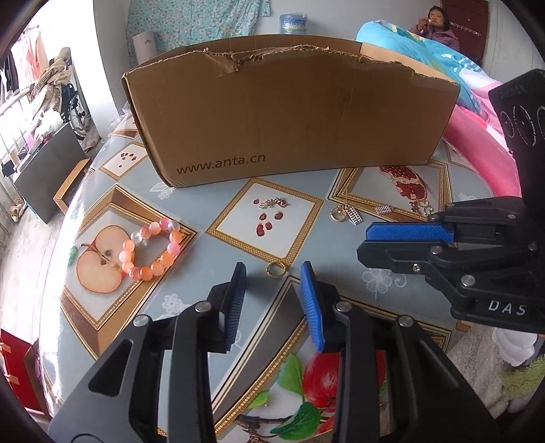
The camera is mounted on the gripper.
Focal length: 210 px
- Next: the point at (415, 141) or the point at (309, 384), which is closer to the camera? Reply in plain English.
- Should be the point at (309, 384).
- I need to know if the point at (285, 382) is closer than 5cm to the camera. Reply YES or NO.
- NO
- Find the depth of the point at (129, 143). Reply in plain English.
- Around 24.0cm.
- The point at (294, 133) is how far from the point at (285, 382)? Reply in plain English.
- Best guess: 17.1cm.
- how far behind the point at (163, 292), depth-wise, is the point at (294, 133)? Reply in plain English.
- I'd say 3.4cm.
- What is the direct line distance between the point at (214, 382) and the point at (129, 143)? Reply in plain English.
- ~31.0cm
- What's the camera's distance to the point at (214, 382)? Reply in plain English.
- Approximately 8.8cm.
